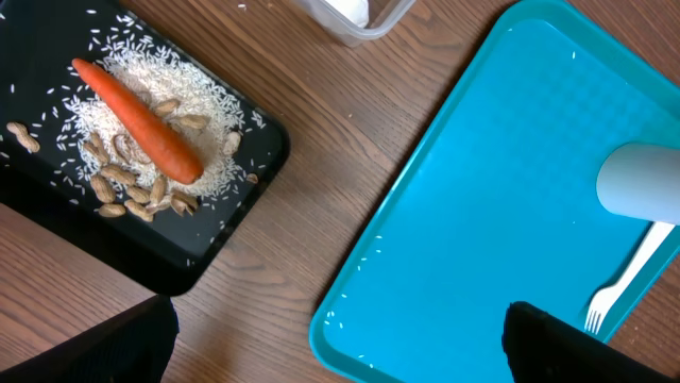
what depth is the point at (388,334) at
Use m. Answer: 0.368
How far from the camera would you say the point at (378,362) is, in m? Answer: 0.375
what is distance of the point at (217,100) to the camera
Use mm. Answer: 300
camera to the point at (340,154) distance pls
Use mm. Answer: 326
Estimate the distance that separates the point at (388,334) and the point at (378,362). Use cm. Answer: 3.5
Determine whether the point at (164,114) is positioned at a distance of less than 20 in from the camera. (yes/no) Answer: yes
